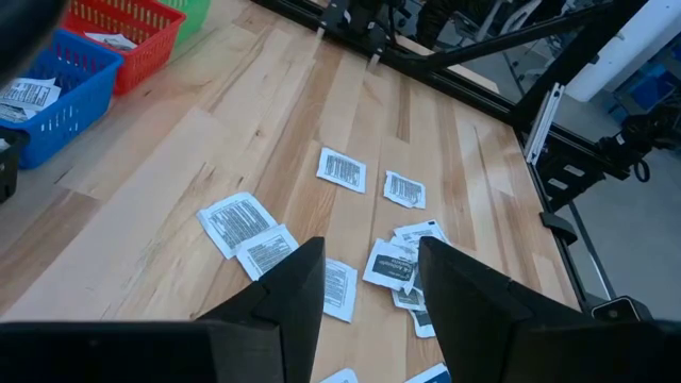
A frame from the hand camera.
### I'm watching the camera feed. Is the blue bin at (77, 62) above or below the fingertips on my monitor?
above

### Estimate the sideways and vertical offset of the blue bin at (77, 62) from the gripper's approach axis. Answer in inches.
9.5 in left, 2.5 in up

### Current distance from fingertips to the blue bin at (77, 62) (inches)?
13.0 in

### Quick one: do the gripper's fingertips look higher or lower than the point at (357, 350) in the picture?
higher

